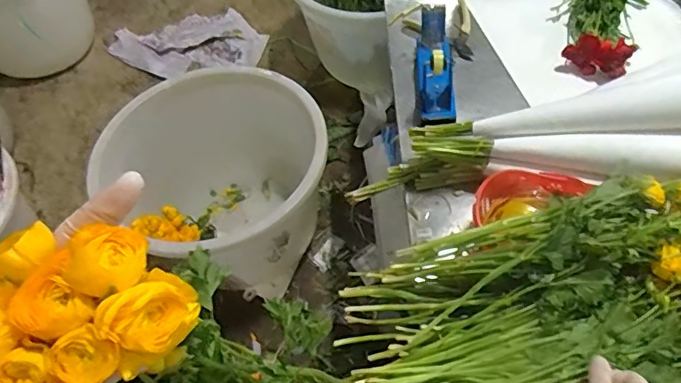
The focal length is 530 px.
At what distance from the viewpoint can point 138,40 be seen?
2283mm

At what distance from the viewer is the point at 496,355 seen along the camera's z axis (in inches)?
24.54

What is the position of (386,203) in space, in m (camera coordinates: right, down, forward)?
(0.123, 0.030, 1.377)

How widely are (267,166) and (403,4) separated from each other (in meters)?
0.82

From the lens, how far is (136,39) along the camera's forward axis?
7.494 ft

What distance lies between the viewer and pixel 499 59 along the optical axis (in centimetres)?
97.3

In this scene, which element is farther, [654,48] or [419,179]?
[654,48]

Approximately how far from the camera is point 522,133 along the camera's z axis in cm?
76.7

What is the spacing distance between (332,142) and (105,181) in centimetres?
73.7

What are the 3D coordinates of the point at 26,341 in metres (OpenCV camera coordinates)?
(-0.132, 0.063, 0.242)

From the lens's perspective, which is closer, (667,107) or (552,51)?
(667,107)

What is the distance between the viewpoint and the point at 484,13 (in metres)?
1.02

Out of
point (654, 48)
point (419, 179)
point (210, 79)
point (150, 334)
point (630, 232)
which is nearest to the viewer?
point (150, 334)

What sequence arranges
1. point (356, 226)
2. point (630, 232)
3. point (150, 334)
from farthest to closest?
1. point (356, 226)
2. point (630, 232)
3. point (150, 334)

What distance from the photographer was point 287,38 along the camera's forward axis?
7.319 feet

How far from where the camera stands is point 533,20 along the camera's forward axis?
101.5 cm

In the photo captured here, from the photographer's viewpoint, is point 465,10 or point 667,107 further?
point 465,10

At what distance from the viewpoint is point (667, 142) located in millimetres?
699

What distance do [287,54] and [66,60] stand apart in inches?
36.57

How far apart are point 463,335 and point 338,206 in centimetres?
109.5

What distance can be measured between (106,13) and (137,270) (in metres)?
2.72

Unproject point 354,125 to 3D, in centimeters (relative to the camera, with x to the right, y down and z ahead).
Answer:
(5.6, -24.5, 194.4)

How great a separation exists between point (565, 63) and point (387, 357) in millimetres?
640
